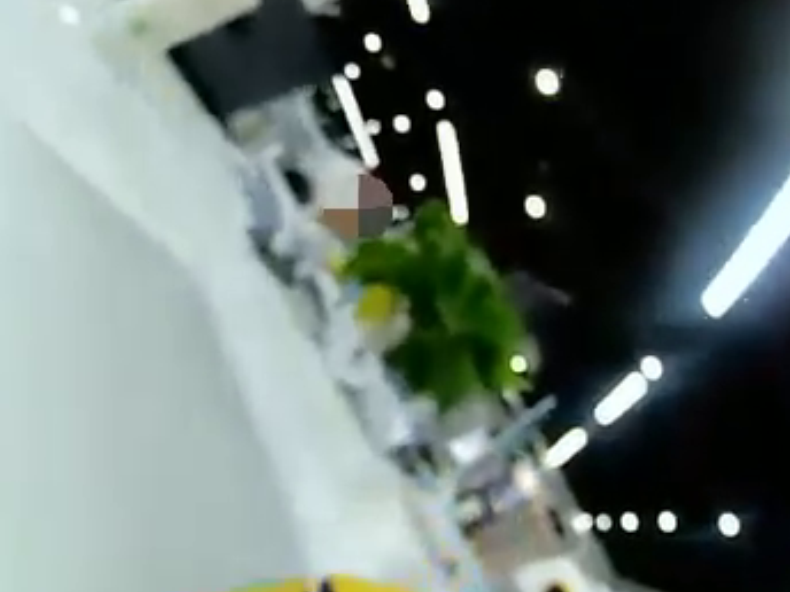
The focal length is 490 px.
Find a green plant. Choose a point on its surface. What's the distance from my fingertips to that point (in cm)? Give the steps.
Where the fingertips would meet: pixel (321, 541), depth: about 12.4 cm
Green plant: pixel (455, 356), depth: about 60.9 cm
Ahead = object depth - fingertip depth = 60.9 - 12.4 = 48.5 cm
Right of the fingertips: about 16.2 cm
Down from the fingertips: about -4.6 cm
Distance = sqrt(ahead^2 + right^2 + down^2) = sqrt(48.5^2 + 16.2^2 + (-4.6)^2) = 51.3 cm
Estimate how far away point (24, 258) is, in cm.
12.6
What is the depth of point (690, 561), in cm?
383.0
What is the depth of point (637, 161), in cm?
259.9
